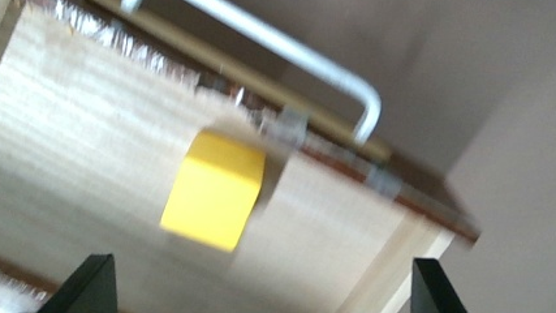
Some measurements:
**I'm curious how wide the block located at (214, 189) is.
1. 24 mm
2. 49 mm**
2. 49 mm

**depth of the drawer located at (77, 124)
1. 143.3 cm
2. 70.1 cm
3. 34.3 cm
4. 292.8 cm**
3. 34.3 cm

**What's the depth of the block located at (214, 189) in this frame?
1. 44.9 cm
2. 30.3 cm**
2. 30.3 cm

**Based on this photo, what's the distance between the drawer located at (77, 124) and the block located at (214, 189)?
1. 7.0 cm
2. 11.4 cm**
2. 11.4 cm

